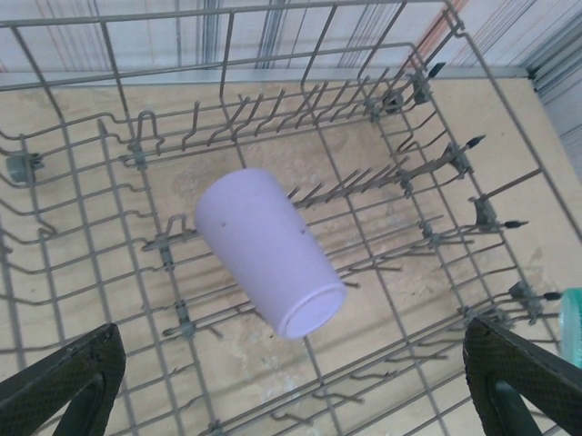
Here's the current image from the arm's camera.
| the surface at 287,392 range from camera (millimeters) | 372 |
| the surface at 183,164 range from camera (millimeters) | 431 |
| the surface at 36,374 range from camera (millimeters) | 67 |
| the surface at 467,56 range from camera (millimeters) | 629 |
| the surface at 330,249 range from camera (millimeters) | 440 |
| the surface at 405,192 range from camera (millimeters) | 458 |
